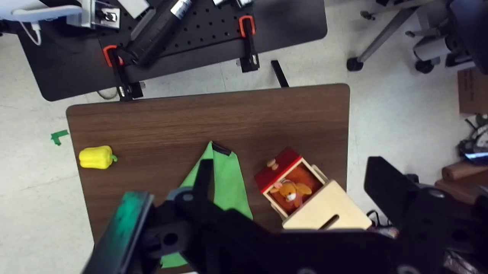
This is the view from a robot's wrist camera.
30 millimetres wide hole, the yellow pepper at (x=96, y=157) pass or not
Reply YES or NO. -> NO
